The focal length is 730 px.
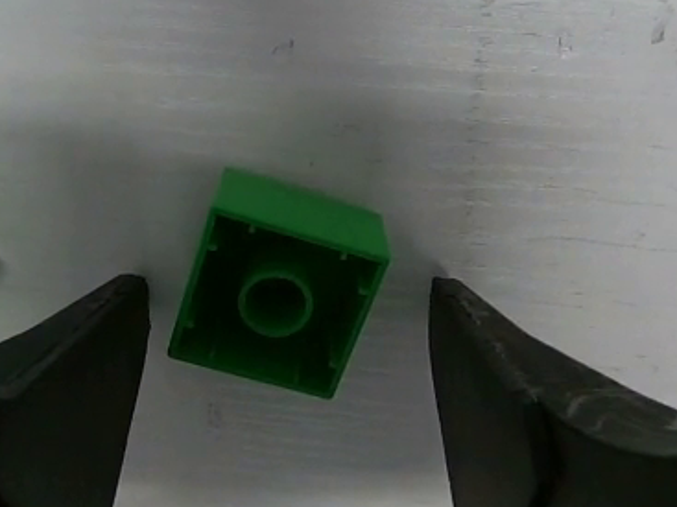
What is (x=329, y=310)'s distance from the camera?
0.140m

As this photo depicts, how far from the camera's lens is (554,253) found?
0.151m

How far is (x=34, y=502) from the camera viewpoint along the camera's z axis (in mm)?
93

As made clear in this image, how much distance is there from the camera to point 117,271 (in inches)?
5.87

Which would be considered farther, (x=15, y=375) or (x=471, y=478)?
(x=471, y=478)

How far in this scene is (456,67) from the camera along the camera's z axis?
13.3cm

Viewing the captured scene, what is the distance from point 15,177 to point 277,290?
57 millimetres

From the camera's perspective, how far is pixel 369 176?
0.142 m

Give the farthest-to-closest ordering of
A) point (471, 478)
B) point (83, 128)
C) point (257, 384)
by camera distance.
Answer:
point (257, 384), point (83, 128), point (471, 478)

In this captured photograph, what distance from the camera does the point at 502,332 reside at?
4.37 inches

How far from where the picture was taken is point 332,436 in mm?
170

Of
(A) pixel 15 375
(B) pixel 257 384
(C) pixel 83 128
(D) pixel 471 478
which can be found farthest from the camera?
(B) pixel 257 384

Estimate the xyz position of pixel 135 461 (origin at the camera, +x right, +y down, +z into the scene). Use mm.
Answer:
(-48, 49, 172)

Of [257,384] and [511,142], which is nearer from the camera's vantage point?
[511,142]

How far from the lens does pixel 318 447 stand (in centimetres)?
17.1

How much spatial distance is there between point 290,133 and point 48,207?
0.051 metres

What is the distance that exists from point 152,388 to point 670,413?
0.113 metres

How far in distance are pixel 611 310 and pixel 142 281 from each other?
99 mm

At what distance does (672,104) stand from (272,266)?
81 mm

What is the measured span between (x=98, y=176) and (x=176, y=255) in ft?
0.073

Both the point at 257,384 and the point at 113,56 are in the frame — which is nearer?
the point at 113,56

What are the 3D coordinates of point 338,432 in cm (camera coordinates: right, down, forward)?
(0.0, 4.1, 16.9)

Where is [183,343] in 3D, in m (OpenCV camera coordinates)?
(-0.028, 0.016, 0.132)
